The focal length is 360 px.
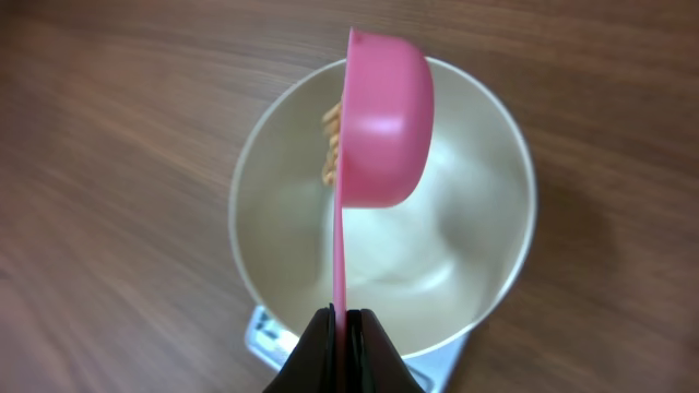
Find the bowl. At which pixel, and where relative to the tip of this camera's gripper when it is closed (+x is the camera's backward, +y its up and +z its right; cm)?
(459, 217), offset (-13.2, 2.1, 7.3)

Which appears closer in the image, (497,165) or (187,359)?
(497,165)

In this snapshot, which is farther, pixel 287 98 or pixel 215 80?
pixel 215 80

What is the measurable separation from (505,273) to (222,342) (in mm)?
261

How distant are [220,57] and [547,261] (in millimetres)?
376

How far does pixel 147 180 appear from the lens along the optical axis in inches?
15.55

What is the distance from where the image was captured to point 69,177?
44.8 centimetres

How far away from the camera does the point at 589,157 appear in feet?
0.802

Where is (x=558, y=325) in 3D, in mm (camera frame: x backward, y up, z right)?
(-231, -86, 140)

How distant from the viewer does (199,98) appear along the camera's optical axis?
39.3 centimetres

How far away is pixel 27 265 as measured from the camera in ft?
1.453

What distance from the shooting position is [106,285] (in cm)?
38.6

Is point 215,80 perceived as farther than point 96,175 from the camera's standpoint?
No

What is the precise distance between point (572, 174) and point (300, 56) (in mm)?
262

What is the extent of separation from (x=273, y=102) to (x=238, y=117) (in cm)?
4.2

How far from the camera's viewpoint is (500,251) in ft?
0.606

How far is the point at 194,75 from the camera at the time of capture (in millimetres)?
403

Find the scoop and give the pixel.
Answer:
[382,120]

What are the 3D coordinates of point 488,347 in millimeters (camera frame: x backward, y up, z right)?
(-243, -105, 99)
